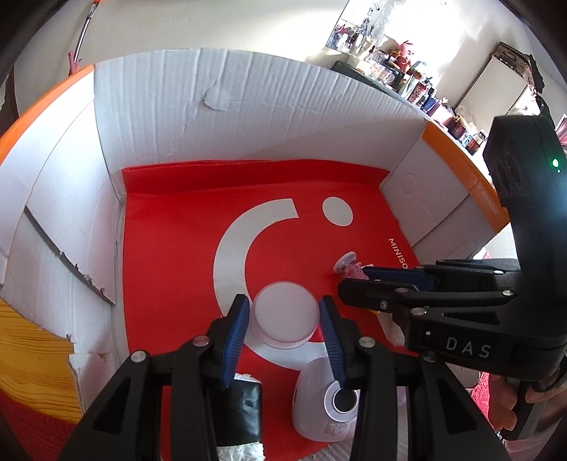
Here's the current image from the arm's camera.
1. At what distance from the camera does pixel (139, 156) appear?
approximately 11.0cm
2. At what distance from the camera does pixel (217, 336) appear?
approximately 8.3cm
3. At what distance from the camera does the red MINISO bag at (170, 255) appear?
approximately 12.2cm
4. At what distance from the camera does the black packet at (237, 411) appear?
approximately 7.4cm
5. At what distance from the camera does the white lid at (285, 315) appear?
approximately 11.4cm
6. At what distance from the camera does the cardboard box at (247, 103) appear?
approximately 11.4cm
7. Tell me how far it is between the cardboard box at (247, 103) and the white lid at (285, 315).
approximately 12.8cm
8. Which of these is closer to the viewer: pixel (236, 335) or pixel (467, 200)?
pixel (236, 335)
